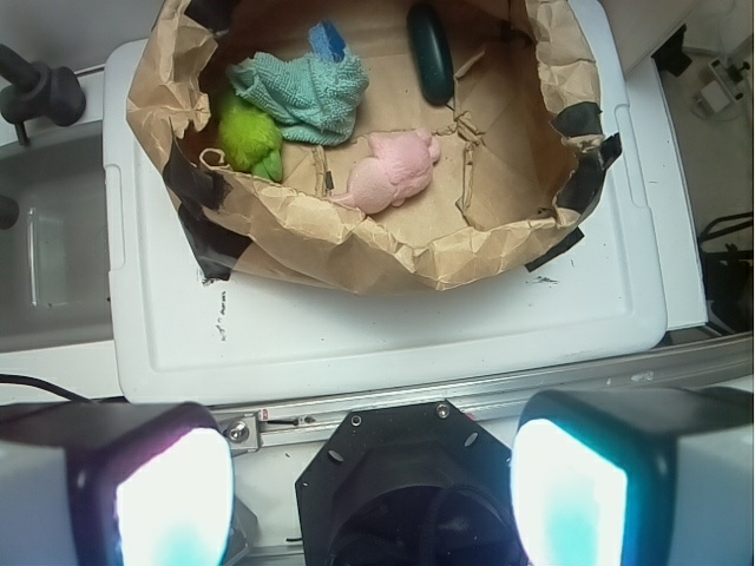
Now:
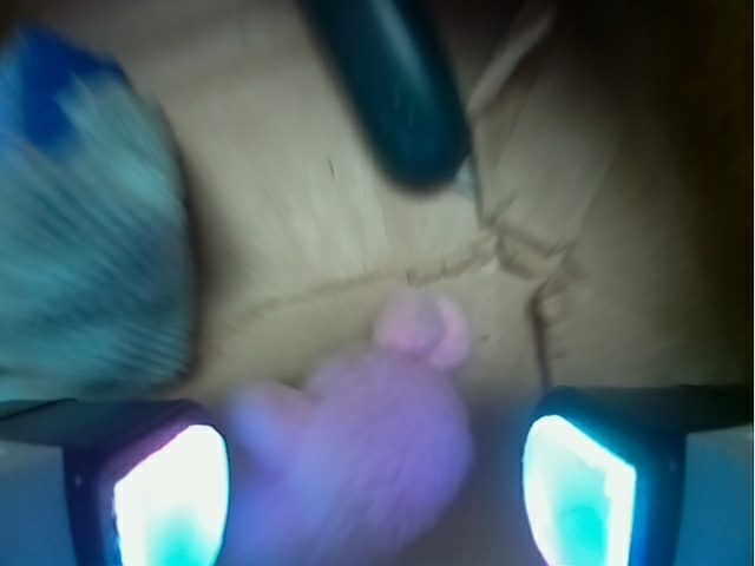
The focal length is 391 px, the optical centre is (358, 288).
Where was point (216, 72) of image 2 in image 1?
[369, 51]
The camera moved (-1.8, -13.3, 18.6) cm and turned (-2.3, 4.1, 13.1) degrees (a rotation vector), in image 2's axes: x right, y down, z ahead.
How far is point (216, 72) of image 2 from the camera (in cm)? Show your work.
Same point in image 1: (369, 51)
Lens distortion: too large to triangulate
Depth by eye: about 9.9 cm
